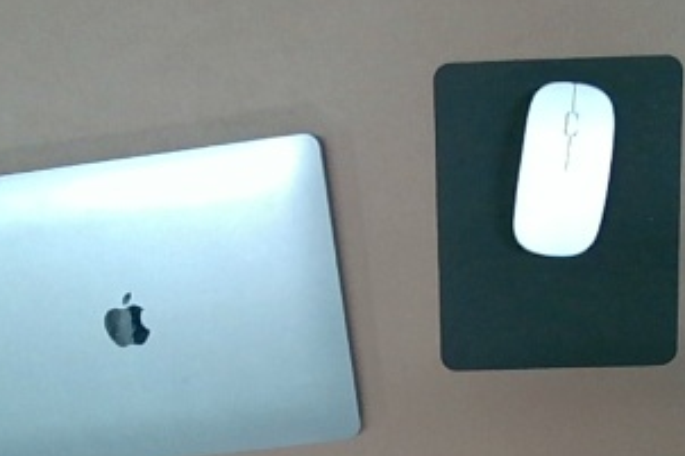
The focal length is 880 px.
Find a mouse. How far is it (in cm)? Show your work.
Location: (563, 182)
Edge pixels: (552, 254), (577, 82)
Size in the image = √((577 − 552)² + (254 − 82)²) = 174 px
Actual size ≈ 11.2 cm
Depth = focal length × actual size / size in the image = 880 × 11.2 / 174 = 56.6 cm
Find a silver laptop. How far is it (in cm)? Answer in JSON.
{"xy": [123, 311], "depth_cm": 60.8}
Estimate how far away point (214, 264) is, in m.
0.600
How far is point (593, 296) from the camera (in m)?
0.608
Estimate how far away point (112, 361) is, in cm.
61.5
